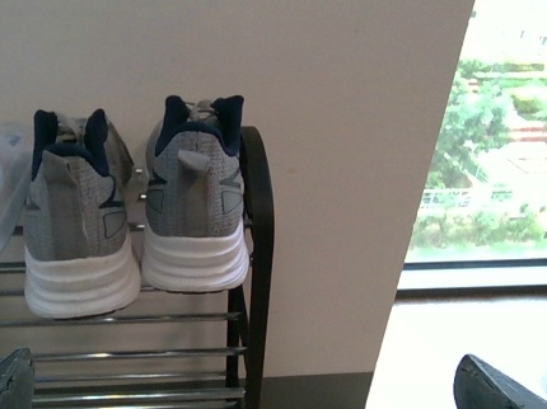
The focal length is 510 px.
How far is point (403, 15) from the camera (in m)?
0.49
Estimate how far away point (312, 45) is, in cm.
50.1
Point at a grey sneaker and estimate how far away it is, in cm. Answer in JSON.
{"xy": [196, 253], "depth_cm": 34.2}
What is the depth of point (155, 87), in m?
0.51
